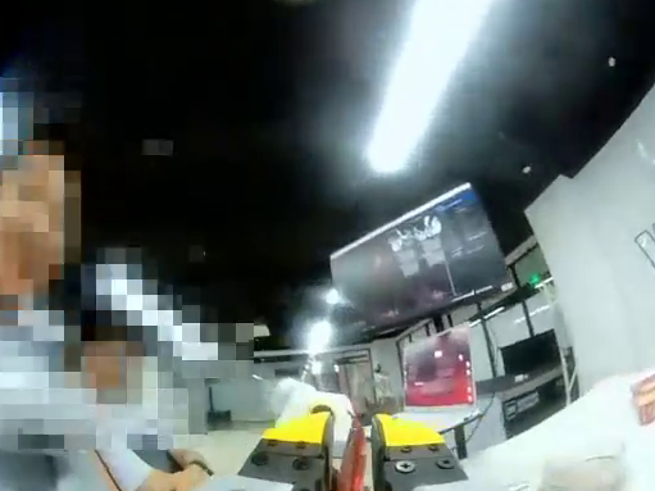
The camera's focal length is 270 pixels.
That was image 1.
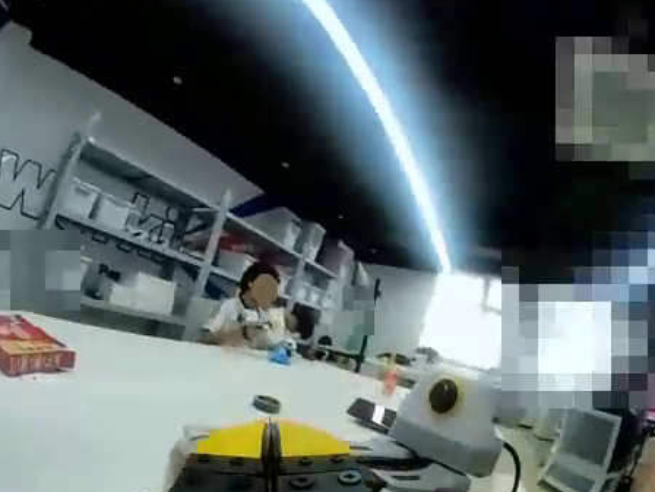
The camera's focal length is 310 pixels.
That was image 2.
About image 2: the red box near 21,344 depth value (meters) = 0.4
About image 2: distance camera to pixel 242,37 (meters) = 1.7
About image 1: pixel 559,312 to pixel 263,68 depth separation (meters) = 0.3
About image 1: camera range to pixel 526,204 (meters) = 2.6
